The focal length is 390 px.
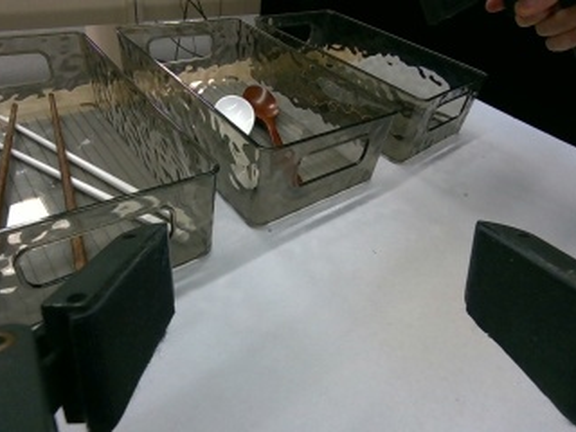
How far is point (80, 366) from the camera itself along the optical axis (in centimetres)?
6.4

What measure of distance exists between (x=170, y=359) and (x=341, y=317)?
0.113 m

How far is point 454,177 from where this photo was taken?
424mm

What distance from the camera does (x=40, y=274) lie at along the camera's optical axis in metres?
0.251

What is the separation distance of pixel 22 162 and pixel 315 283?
0.266 metres

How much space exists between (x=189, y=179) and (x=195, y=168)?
0.040 metres

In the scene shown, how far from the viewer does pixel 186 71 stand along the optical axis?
0.480m

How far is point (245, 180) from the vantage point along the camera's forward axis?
29.6cm

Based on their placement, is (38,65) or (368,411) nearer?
(368,411)

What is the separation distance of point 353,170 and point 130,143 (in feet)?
0.683

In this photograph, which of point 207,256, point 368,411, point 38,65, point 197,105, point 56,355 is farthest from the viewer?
point 38,65

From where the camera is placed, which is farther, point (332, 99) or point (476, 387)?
point (332, 99)

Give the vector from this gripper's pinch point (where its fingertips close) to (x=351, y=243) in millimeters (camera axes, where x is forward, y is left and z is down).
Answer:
(209, -43, 15)

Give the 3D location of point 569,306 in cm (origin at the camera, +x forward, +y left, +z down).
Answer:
(7.1, -5.2, 1.7)

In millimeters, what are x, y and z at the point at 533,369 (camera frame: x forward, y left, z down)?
(80, -51, 32)

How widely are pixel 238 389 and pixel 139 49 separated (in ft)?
1.034

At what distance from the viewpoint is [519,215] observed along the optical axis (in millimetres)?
391

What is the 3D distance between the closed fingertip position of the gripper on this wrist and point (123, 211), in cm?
14.1

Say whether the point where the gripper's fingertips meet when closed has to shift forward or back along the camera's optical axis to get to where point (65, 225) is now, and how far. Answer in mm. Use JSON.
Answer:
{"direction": "forward", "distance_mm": 83}

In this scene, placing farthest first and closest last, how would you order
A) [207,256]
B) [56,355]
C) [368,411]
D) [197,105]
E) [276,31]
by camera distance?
1. [276,31]
2. [197,105]
3. [207,256]
4. [368,411]
5. [56,355]

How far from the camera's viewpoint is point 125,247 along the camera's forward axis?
8.4 cm

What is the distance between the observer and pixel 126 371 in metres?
0.074

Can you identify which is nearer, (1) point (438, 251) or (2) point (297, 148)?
(2) point (297, 148)

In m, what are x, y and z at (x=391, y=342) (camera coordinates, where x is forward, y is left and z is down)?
(0.258, -0.069, 0.084)

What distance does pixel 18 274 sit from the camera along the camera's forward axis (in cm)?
19.7

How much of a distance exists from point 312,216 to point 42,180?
0.736ft

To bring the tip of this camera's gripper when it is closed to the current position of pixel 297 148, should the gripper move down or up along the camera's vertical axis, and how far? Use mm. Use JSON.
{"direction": "up", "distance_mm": 57}
